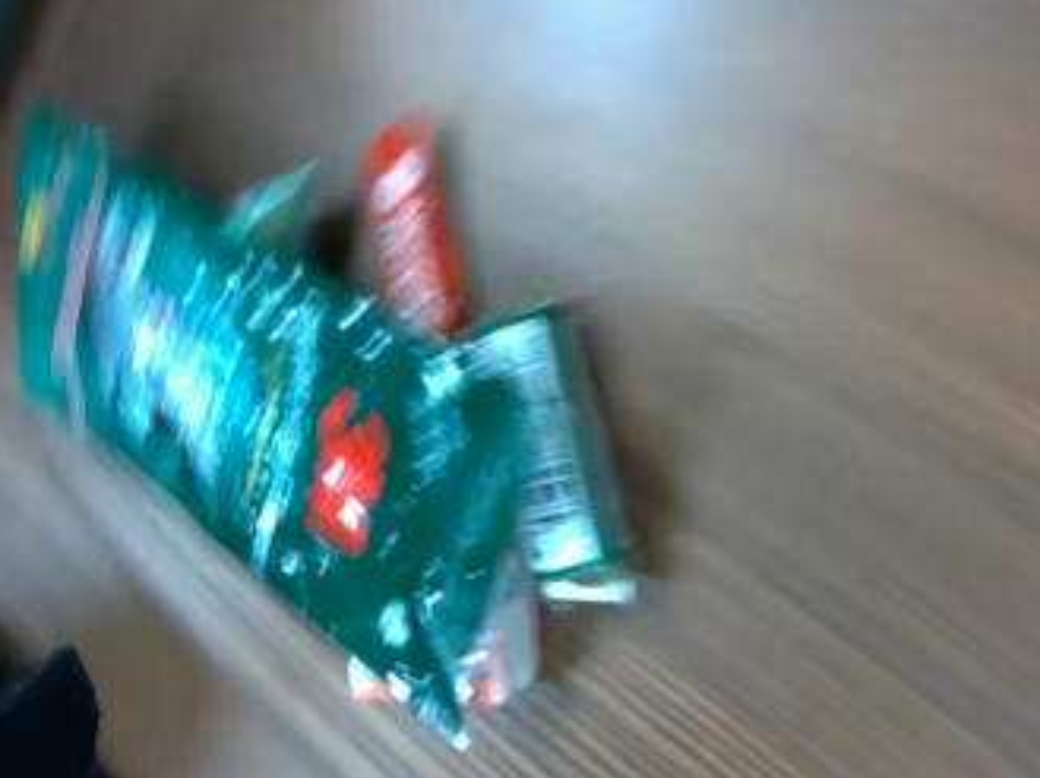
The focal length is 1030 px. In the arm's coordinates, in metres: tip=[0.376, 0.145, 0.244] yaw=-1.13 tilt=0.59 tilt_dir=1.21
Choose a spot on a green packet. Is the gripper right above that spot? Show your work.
Green packet: pixel (327, 431)
Going straight down, the gripper lands at: (932, 433)
Error right in the picture: about -0.213 m
Error up in the picture: about -0.007 m
Picture right, in the arm's axes = (cos(yaw), sin(yaw)) = (cos(-1.13), sin(-1.13)) = (0.427, -0.904)
Picture up, in the arm's axes = (-sin(yaw), cos(yaw)) = (0.904, 0.427)
Move = error right * picture right + error up * picture up = -0.213 * (0.427, -0.904) + (-0.007) * (0.904, 0.427) = (-0.097, 0.190) m
Goal = tip + move = (0.376, 0.145) + (-0.097, 0.190) = (0.279, 0.335) m
Distance to move = sqrt((-0.097)^2 + 0.190^2) = 0.213 m
Lined up (within 0.02 m)? 0.213 >= 0.02, so no
